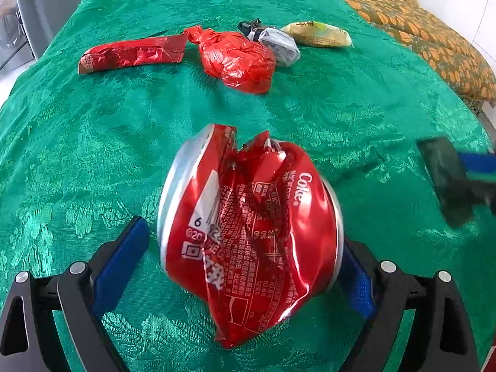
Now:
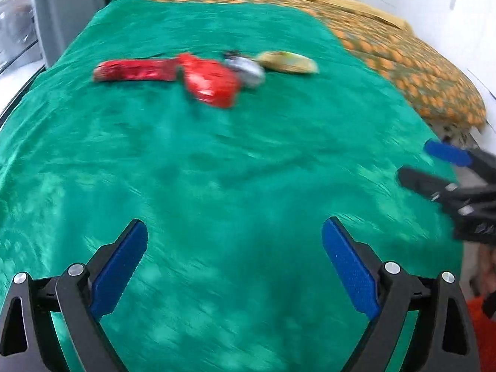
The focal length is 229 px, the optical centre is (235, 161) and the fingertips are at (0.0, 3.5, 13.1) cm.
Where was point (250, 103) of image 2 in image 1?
[290, 87]
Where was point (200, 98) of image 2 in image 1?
[224, 83]
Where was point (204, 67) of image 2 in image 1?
[225, 41]
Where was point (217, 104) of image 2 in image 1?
[250, 89]
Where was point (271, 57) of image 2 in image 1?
[299, 29]
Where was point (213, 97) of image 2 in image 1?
[243, 80]
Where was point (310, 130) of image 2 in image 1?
[369, 120]
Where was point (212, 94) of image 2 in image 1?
[242, 76]
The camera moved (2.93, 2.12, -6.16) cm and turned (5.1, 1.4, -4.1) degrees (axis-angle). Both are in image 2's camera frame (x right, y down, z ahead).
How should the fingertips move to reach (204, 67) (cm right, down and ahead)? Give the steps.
Same point in image 1: (225, 41)
Lens distortion: too large to triangulate
Depth by eye ≈ 24.6 cm
Right of the camera ≈ -3.5 cm
Down from the camera ≈ -10.8 cm
Offset = (right, down, depth) − fingertips = (-3.5, -10.8, 24.6) − (0.0, 3.5, 13.1) = (-3.5, -14.3, 11.5) cm
Between the fingers? no
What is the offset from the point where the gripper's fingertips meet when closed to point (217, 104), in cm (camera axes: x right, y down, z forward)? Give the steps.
Same point in image 1: (250, 89)
Lens distortion: small
Corrected for the turn = (250, 89) rotated by (-5.1, -1.4, 4.1) degrees = (248, 112)
Parallax in x = 248 − 217 = 31 px
Pixels from centre = 248 − 235 = 13 px
Depth = (focal length × move right − pixels from centre × move ahead) ÷ parallax = (229 × 2.93 − 13 × (-6.16)) ÷ 31 = (670.97 − (-80.08)) ÷ 31 = 751.05 ÷ 31 = 24.2 cm
Right of the camera = (x − centre x) × depth ÷ focal length = (217 − 235) × 24.2 ÷ 229 = -1.9 cm
Down from the camera = (y − centre y) × depth ÷ focal length = (104 − 161) × 24.2 ÷ 229 = -6.0 cm
Offset = (right, down, depth) − fingertips = (-1.9, -6.0, 24.2) − (0.0, 3.5, 13.1) = (-1.9, -9.5, 11.1) cm
Between the fingers? no
